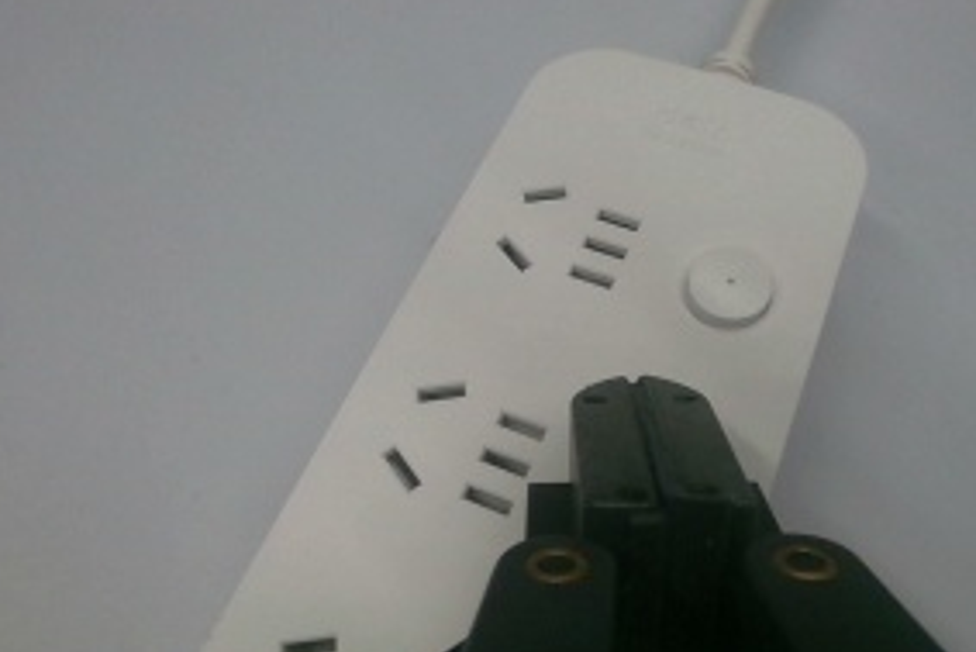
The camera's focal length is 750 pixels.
**Question:** What's the grasp width for the round button?
**Answer:** About 15 mm.

